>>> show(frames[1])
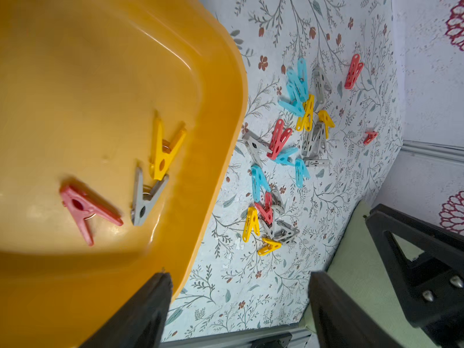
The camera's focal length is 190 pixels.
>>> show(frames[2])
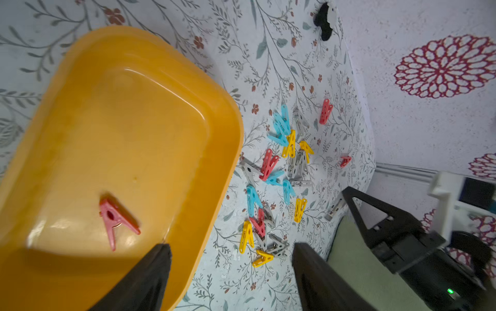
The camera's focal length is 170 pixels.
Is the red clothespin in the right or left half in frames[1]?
Right.

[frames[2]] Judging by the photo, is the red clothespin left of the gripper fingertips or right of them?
Right.

